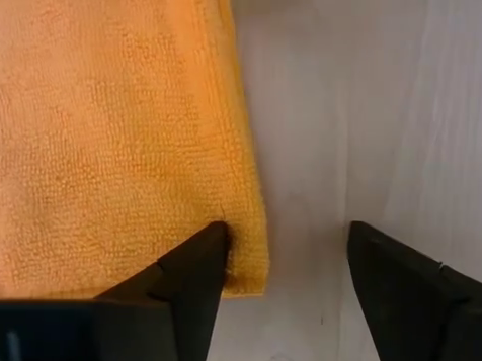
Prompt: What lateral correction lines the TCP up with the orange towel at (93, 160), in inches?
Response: Left: 2.5 in

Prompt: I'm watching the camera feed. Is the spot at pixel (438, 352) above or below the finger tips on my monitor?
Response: Below

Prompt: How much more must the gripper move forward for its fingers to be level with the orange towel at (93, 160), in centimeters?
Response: About 0.8 cm

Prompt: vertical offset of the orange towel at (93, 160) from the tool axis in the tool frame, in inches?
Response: Up: 1.0 in

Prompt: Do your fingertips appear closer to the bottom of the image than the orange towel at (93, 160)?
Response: Yes

